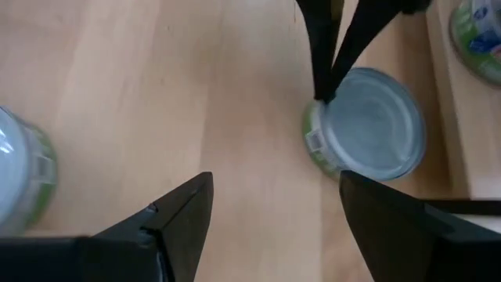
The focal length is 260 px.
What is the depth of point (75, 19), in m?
0.180
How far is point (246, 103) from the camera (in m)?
0.198
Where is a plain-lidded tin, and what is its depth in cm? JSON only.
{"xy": [364, 132], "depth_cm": 19.0}
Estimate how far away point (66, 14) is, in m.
0.180
